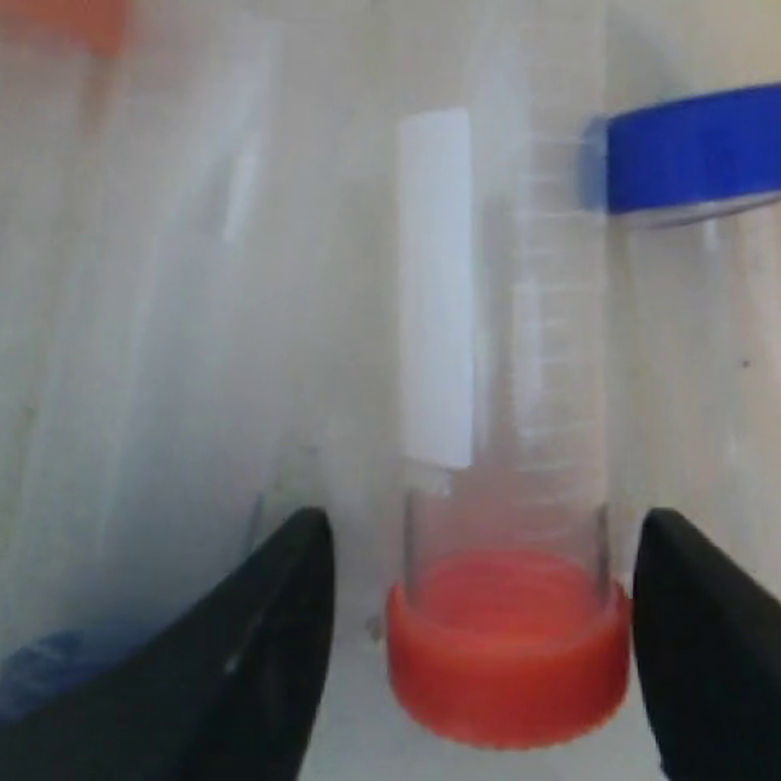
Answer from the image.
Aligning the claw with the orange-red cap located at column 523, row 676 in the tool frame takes 0.5 cm to the right and 0.5 cm down.
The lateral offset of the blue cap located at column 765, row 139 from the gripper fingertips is 3.8 cm to the right.
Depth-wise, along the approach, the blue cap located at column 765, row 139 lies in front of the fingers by 1.3 cm.
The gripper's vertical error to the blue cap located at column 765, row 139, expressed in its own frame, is 6.1 cm up.
